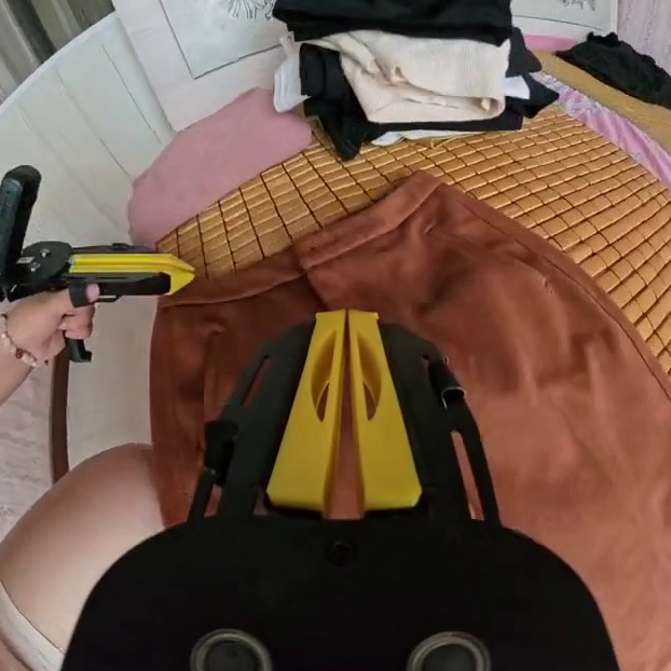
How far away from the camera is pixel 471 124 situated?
29.7cm

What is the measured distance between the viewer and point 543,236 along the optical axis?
26.3 centimetres

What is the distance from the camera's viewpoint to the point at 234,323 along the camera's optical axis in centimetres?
28.1

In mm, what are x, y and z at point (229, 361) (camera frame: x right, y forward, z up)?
(-96, 263, -25)

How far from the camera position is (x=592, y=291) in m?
0.219

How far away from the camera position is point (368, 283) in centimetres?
27.3

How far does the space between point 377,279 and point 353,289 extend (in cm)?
2.4

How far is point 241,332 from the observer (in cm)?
27.5

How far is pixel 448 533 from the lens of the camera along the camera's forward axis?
0.048 metres

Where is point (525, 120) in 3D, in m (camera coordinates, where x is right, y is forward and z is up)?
(0.293, 0.332, 0.322)

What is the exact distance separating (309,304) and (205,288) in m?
0.119

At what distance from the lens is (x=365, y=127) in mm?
310

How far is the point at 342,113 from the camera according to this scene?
31.1 cm

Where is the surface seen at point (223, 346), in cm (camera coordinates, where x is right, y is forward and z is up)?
(-10.4, 27.0, -1.1)
